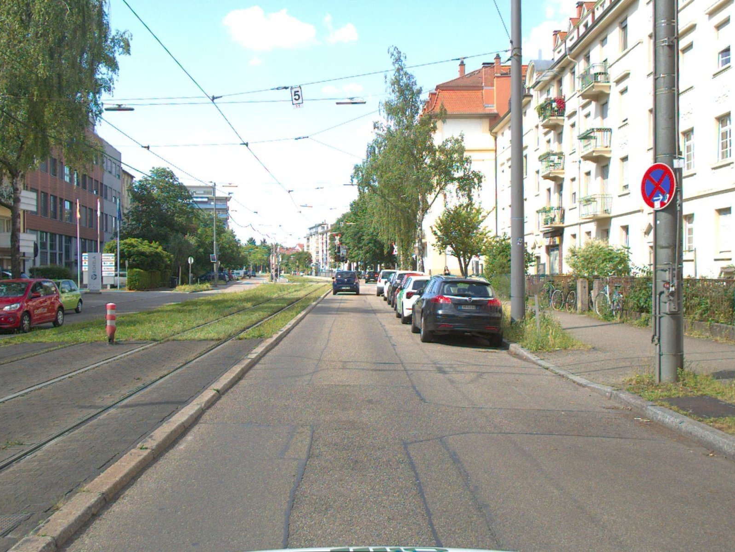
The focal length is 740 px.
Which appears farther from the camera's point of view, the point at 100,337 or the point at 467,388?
the point at 100,337

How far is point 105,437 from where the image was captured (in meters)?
6.68

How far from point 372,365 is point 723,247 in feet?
66.5

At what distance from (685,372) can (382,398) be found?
3997mm

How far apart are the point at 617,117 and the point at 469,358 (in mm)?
28164

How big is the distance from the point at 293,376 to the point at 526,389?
329cm

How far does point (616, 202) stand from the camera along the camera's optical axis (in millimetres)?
38155

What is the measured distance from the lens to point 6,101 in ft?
74.2

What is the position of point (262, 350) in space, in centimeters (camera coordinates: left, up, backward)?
(190, -128, -1339)

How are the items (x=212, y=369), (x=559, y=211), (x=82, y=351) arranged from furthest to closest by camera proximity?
(x=559, y=211)
(x=82, y=351)
(x=212, y=369)

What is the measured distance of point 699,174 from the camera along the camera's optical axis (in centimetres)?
2899

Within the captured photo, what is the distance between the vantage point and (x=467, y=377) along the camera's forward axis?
11.1m

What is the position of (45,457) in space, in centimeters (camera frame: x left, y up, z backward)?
(269, -143, -612)

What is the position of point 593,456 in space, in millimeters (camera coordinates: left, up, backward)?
(-1985, -1510, -6575)

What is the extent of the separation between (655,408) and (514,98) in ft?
36.7

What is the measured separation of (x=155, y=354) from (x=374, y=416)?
20.8ft

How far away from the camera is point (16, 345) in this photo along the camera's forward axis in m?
15.0

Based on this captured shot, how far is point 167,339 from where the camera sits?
15.9 m

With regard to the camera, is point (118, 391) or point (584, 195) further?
point (584, 195)

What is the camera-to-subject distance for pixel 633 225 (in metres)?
35.7

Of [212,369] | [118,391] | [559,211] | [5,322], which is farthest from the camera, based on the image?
[559,211]

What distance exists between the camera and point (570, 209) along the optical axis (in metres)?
46.0
